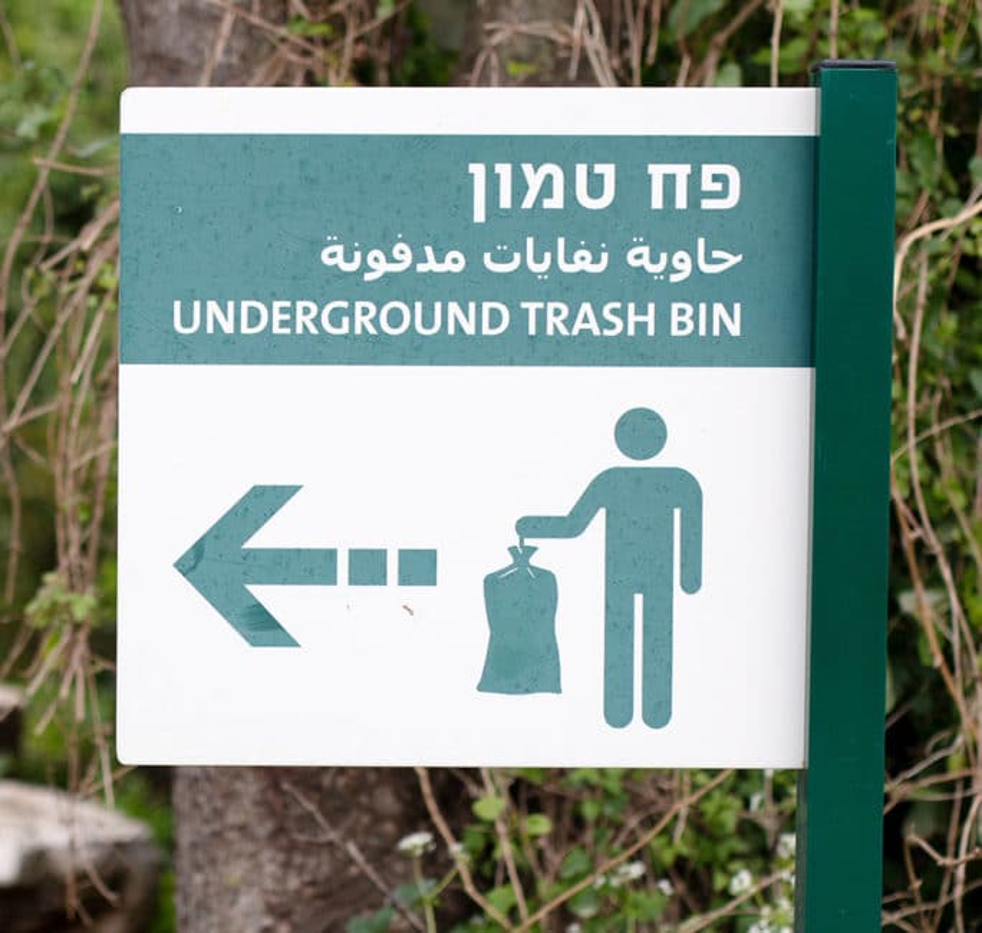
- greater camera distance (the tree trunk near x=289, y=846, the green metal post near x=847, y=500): tree trunk
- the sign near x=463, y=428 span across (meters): 0.404
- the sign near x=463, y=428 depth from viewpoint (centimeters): 129.1
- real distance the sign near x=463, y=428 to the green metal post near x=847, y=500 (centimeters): 23.3
